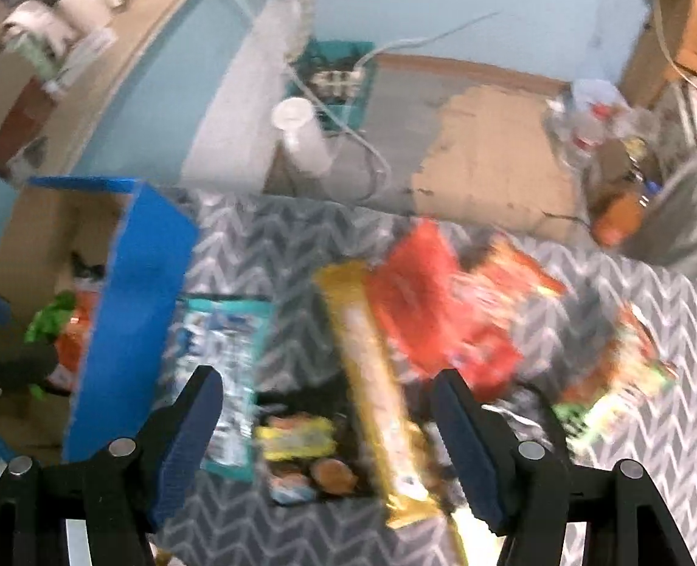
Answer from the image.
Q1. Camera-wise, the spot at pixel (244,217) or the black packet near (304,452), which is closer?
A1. Closer: the black packet near (304,452)

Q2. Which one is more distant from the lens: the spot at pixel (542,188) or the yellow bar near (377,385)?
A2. I'd go with the spot at pixel (542,188).

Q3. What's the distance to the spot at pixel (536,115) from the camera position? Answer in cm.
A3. Its depth is about 111.3 cm.

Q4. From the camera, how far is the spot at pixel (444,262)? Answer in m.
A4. I'd estimate 0.259 m.

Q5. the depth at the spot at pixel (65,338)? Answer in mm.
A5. Somewhere near 274 mm.

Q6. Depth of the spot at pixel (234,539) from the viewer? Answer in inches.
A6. Maybe 10.8 in.

